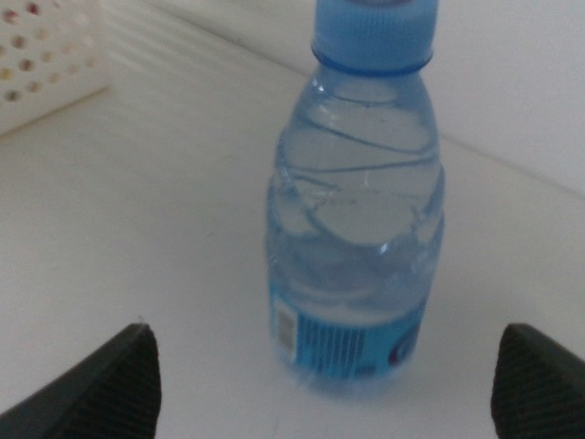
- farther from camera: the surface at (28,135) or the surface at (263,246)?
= surface at (28,135)
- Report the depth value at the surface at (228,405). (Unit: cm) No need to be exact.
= 23
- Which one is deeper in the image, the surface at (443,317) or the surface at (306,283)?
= surface at (443,317)
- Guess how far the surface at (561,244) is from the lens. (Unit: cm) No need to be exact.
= 30
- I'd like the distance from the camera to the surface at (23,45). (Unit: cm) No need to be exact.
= 35
